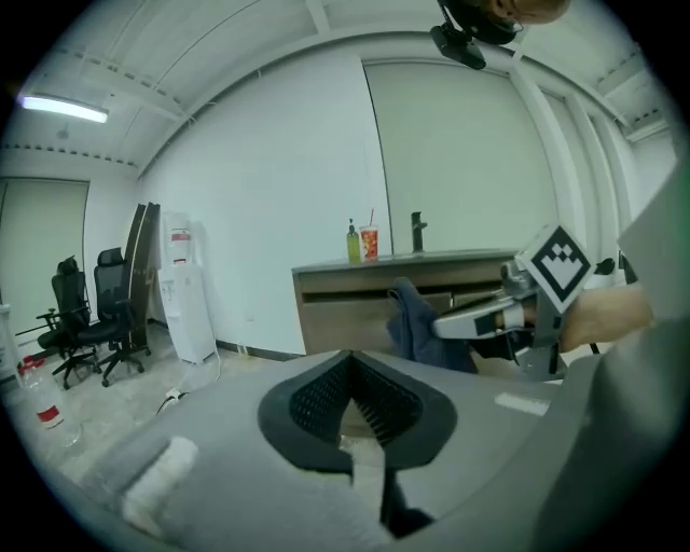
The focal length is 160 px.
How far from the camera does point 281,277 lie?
100.1cm

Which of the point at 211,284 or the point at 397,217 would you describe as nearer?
the point at 397,217

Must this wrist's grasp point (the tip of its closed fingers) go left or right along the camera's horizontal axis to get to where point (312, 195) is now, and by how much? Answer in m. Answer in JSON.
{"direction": "left", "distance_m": 0.215}

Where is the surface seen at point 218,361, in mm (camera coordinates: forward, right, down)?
(1022, -1051, 731)

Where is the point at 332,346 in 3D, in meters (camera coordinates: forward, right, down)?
(0.401, -0.037, 0.194)

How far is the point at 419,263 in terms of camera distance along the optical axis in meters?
0.338

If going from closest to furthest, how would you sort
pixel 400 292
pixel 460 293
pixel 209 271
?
1. pixel 400 292
2. pixel 460 293
3. pixel 209 271

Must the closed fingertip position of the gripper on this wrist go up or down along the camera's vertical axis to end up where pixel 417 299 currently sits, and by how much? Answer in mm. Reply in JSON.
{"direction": "up", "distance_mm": 21}

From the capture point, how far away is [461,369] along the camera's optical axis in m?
0.146

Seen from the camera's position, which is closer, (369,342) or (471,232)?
(369,342)

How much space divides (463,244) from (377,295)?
2.988ft

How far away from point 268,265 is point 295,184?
1.790 feet

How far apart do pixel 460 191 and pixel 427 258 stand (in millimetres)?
938

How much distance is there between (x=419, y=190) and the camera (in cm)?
93.0

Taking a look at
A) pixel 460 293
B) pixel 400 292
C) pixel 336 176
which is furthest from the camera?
pixel 336 176

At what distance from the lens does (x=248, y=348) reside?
1.143m

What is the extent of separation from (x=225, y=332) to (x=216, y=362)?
27.0 cm

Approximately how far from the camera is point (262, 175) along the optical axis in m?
0.939

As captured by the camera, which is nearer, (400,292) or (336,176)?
(400,292)

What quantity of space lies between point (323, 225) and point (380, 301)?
2.216 feet

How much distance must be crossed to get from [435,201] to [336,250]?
2.324 ft

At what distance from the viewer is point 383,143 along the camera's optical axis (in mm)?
924

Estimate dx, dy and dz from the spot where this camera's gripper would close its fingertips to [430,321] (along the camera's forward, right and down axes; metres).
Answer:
(0.068, 0.093, 0.006)

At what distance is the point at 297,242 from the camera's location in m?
0.953

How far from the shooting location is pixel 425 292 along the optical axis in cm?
35.1

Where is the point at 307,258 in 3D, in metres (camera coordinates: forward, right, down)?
(0.953, -0.234, -0.087)

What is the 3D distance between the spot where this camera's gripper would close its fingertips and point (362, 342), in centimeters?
30.4
